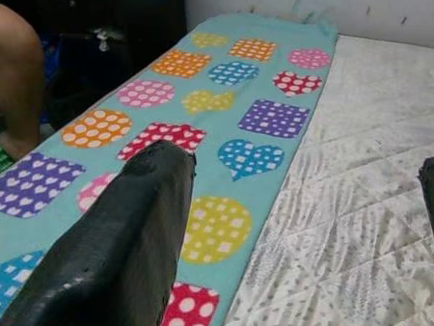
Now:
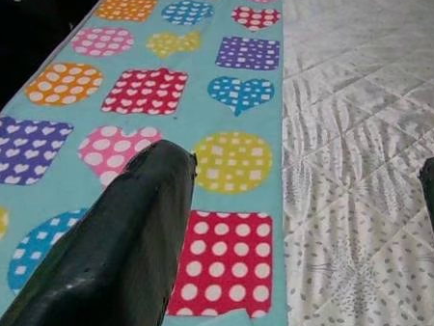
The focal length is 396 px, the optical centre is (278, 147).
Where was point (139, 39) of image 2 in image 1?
[179, 94]
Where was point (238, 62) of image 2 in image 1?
[260, 126]
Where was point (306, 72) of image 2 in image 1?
[325, 145]
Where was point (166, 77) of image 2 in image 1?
[185, 133]
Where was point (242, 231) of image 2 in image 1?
[185, 307]
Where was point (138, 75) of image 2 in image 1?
[161, 129]
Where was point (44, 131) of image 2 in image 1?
[60, 170]
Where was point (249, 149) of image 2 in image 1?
[230, 219]
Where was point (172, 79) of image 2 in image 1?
[190, 136]
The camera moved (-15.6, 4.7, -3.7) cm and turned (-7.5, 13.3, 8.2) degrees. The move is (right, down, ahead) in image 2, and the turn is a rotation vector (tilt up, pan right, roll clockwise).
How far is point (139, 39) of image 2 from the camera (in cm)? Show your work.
Same point in image 1: (179, 94)
Lens distortion: small
With the camera's turn undone = (179, 94) rotated by (7.5, -13.3, -8.2) degrees = (58, 56)
Disparity in x = 58 − 139 = -81 px
Pixels from centre = 58 − 278 = -220 px
Depth = (focal length × move right − pixels from centre × move ahead) ÷ disparity = (396 × (-15.6) − (-220) × (-3.7)) ÷ (-81) = (-6177.6 − 814) ÷ (-81) = -6991.6 ÷ (-81) = 86.3 cm
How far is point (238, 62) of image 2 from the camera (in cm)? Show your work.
Same point in image 1: (260, 126)
Lens distortion: small
With the camera's turn undone = (260, 126) rotated by (7.5, -13.3, -8.2) degrees = (157, 81)
Disparity in x = 157 − 238 = -81 px
Pixels from centre = 157 − 278 = -121 px
Depth = (focal length × move right − pixels from centre × move ahead) ÷ disparity = (396 × (-15.6) − (-121) × (-3.7)) ÷ (-81) = (-6177.6 − 447.7) ÷ (-81) = -6625.3 ÷ (-81) = 81.8 cm
